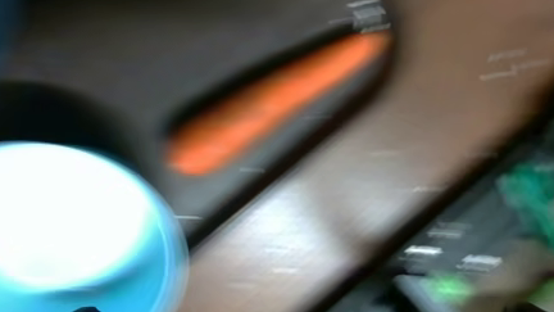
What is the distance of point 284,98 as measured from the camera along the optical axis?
0.235m

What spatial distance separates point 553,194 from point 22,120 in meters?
0.351

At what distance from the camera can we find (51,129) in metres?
0.233

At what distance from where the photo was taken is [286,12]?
0.791 ft

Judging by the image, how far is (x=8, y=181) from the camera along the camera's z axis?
0.768ft

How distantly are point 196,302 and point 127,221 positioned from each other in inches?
2.79

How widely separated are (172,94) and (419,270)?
208 mm

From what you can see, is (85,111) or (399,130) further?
(399,130)

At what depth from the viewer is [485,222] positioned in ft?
0.959

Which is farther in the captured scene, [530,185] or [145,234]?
[530,185]

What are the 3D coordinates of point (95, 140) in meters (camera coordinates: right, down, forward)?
(-0.100, -0.008, 0.238)

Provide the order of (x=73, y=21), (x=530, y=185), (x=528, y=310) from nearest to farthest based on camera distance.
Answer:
(x=528, y=310)
(x=73, y=21)
(x=530, y=185)

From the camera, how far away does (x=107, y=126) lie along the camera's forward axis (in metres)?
0.238

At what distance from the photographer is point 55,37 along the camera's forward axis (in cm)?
22.3

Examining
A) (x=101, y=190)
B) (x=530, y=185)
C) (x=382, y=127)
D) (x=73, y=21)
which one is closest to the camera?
(x=73, y=21)

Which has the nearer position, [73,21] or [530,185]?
[73,21]

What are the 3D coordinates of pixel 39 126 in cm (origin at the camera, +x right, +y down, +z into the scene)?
(-12.7, -1.5, 23.1)

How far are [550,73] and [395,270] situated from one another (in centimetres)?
17.6

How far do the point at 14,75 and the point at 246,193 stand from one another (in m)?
0.138

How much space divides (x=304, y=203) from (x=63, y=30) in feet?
0.544

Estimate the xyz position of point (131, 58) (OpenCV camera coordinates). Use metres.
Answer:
(-0.078, -0.052, 0.232)

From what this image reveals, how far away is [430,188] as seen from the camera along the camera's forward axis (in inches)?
11.23

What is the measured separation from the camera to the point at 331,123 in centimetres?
26.1
